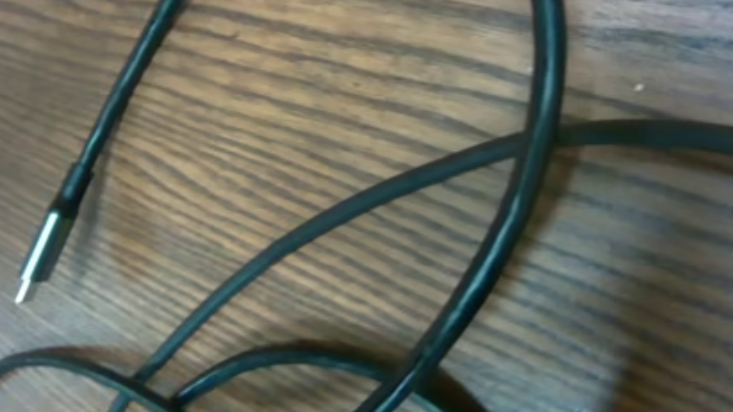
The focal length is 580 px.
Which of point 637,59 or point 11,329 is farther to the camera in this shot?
point 11,329

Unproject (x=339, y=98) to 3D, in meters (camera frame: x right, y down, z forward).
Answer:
(-0.006, -0.024, 0.134)

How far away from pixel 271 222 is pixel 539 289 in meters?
0.065

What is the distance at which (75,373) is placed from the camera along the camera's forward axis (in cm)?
18.0

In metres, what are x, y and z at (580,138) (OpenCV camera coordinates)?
(0.039, -0.012, 0.109)

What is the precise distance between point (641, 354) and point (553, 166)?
0.122 ft

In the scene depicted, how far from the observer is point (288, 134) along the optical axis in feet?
0.459

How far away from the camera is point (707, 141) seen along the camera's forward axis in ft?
0.329

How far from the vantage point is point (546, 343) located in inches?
4.44

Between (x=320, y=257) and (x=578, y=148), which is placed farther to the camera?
(x=320, y=257)

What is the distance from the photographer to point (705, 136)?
0.329 ft

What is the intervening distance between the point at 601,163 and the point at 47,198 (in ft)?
0.549

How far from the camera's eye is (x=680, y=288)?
0.338 feet

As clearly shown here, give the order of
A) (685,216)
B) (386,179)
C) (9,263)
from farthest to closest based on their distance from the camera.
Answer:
(9,263)
(386,179)
(685,216)

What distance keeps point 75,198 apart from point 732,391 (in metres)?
0.165

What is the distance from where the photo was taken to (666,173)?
0.104 m

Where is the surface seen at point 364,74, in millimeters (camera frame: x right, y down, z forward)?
(-1, -29, 130)

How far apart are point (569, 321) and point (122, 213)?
0.416 ft

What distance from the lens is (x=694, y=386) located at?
0.102 m

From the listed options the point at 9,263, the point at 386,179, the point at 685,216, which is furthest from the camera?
the point at 9,263

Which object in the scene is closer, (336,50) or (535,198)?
(535,198)

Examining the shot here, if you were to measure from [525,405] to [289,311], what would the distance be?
0.191 ft

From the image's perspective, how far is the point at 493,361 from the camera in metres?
0.118
